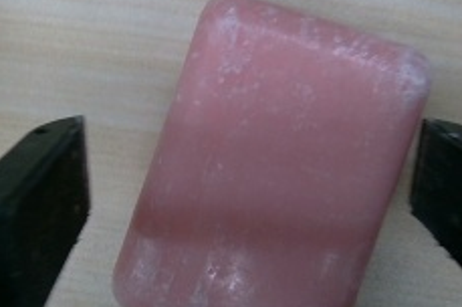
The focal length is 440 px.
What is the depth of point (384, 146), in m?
0.086
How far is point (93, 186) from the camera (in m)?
0.127
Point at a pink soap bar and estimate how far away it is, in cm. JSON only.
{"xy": [293, 122], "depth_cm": 8.6}
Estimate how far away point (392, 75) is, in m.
0.092
